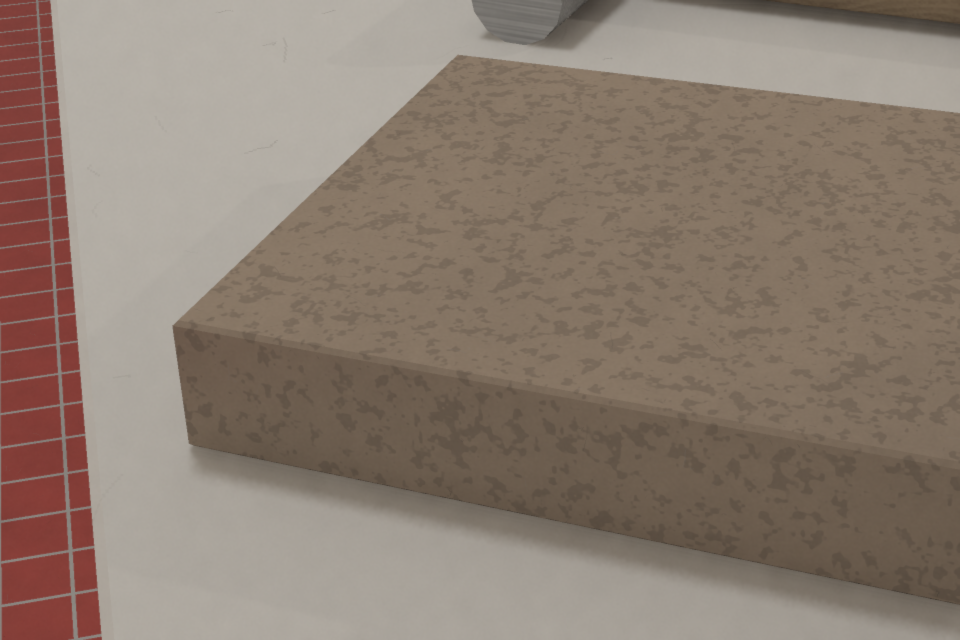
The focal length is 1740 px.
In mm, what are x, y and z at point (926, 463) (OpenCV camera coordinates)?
(65, 21, 253)

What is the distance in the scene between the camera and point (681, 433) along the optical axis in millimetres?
266

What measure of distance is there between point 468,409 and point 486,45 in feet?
0.688

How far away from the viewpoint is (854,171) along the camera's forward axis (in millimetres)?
336

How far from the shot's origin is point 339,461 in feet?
0.968

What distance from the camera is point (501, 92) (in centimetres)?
37.5

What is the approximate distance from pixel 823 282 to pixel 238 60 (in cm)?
21.8

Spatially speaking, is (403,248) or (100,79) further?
(100,79)

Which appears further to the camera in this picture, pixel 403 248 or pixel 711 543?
pixel 403 248

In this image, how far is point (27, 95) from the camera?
2.105m

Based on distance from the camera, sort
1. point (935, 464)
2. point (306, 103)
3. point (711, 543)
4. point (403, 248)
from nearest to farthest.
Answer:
point (935, 464) < point (711, 543) < point (403, 248) < point (306, 103)

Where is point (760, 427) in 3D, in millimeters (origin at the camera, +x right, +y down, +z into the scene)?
(42, 16, 261)

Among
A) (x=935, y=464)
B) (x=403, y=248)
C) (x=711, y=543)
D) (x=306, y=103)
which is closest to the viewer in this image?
(x=935, y=464)

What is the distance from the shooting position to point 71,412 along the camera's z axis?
1.490 meters

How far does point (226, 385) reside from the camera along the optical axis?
296 millimetres

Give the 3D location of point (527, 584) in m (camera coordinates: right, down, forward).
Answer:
(0.007, 0.041, 0.271)

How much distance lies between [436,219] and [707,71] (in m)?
0.149

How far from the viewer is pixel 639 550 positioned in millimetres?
277

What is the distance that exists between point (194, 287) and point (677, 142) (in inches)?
4.05

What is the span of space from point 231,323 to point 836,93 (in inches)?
7.89

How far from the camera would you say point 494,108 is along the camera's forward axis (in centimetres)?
36.8

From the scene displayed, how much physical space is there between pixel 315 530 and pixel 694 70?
0.686 ft
